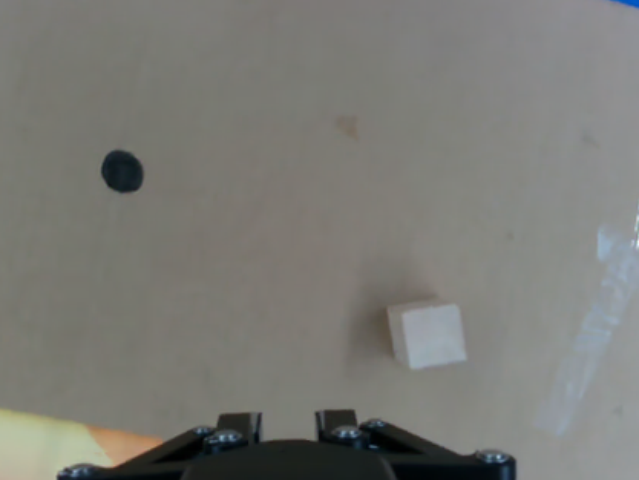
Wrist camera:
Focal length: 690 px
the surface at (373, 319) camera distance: 38.2 centimetres.
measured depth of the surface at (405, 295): 38.5 centimetres.
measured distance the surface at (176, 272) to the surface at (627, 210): 25.7 centimetres.
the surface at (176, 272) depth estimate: 36.7 centimetres.
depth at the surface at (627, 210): 40.4 centimetres.
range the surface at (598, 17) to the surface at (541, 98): 5.8 centimetres.
